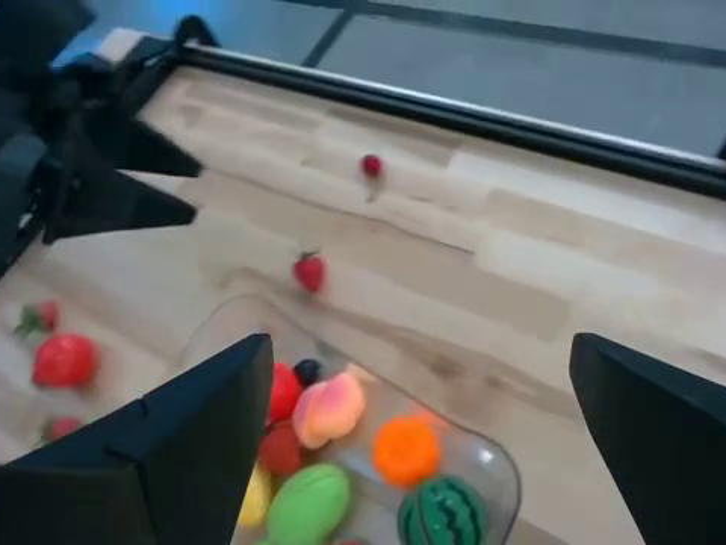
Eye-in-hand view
Query: Given the striped dark green ball at (440,512) and the point at (229,503), return the one closer to the camera.
Result: the point at (229,503)
Query: From where this photo was taken, how far away is the point at (486,115)?
Result: 51.1cm
Query: Please give distance of the point at (486,115) from the point at (558,274).
Result: 19.1cm
Query: Has the point at (558,385) got more than 20cm of space between it and the camera?
Result: yes
